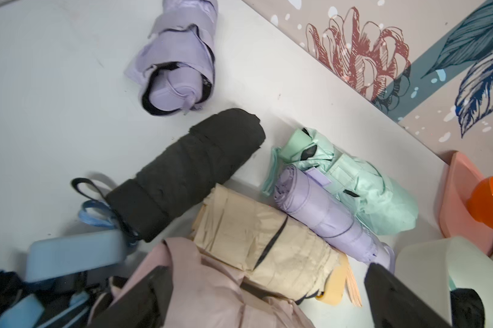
camera depth of the beige umbrella seen at column 265, row 232 = 19.1 centimeters
length of the beige umbrella seen at column 265, row 232 = 14.4 centimeters
